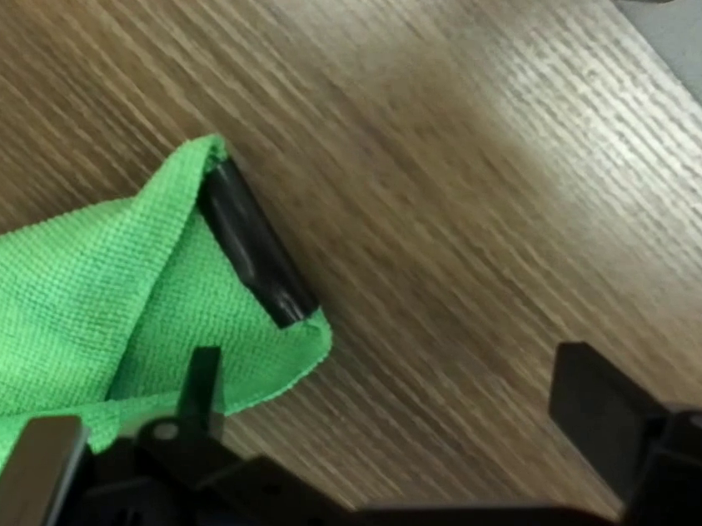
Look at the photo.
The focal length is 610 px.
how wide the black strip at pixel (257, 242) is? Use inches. 0.6 in
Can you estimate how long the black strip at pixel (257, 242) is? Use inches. 1.9 in
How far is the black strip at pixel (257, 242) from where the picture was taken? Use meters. 0.171 m
